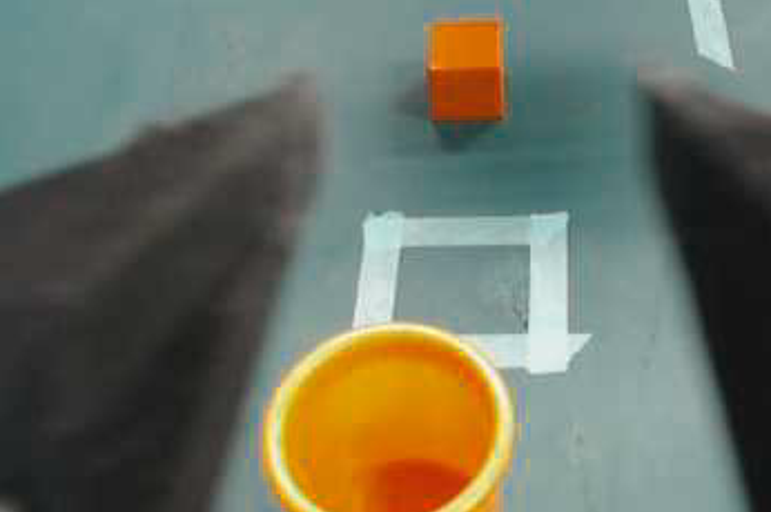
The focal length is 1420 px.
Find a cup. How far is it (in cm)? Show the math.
Location: (388, 435)
Opposite edges: (264, 430), (513, 430)
Size in pixels = 513 - 264 = 249 px
Actual size ≈ 5.6 cm
Depth = focal length × actual size / size in pixels = 1420 × 5.6 / 249 = 31.9 cm
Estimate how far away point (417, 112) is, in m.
0.48
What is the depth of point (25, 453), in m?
0.09
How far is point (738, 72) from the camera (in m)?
0.49
